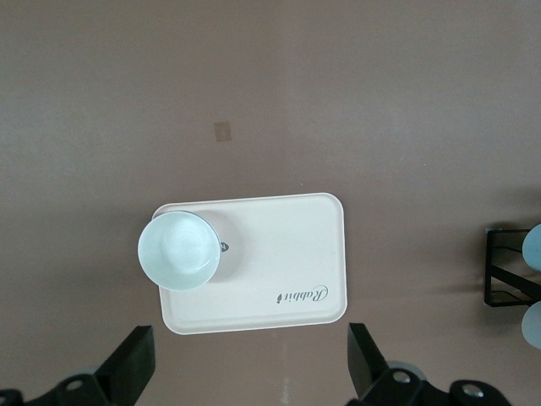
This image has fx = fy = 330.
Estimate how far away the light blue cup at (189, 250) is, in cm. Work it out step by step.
Actual span ≈ 11.9 cm
Edges: (138, 250), (221, 250)
Apparent span = 221 − 138 = 83 px
Depth = focal length × actual span / apparent span = 330 × 11.9 / 83 = 47.3 cm
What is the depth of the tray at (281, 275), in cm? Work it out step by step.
Actual span ≈ 22.1 cm
Edges: (247, 199), (256, 328)
Apparent span = √((256 − 247)² + (328 − 199)²) = 129 px
Depth = focal length × actual span / apparent span = 330 × 22.1 / 129 = 56.5 cm
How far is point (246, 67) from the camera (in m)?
0.502
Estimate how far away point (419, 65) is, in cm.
51.0
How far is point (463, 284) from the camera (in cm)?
56.0
